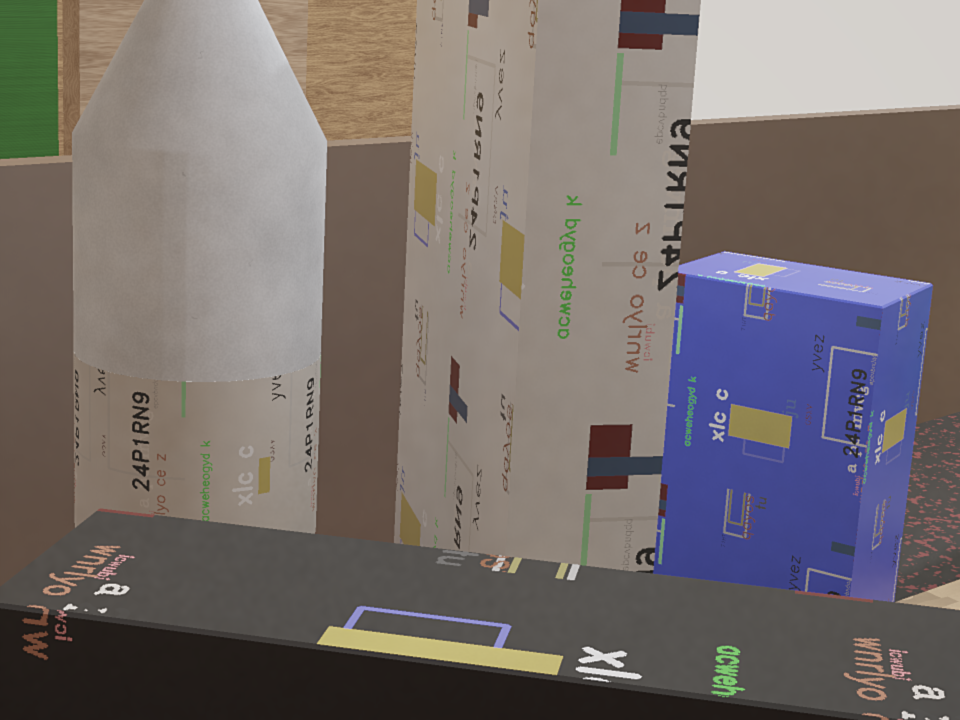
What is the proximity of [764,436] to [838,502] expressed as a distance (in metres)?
0.040

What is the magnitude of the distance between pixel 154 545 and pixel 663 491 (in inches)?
15.01

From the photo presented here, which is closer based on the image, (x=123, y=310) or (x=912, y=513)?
(x=123, y=310)

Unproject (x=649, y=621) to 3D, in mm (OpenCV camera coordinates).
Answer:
(35, 54, 344)

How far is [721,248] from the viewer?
1.162m

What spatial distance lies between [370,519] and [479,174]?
1.361 feet

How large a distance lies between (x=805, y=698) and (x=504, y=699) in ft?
0.186

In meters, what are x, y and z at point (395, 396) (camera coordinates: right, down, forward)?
(-0.049, 0.021, 0.974)

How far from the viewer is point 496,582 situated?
1.181ft

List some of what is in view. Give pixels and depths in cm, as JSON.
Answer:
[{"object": "box", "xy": [790, 425], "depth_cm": 68.2}]

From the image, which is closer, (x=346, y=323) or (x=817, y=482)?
(x=817, y=482)

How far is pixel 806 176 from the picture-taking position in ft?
3.985

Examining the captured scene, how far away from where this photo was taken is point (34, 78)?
9.518 ft

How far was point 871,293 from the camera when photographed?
0.676 m

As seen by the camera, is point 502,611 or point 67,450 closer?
point 502,611

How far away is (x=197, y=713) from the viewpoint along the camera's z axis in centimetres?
33.2

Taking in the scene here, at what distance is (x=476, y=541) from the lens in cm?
61.4

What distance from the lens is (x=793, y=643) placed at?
337 millimetres
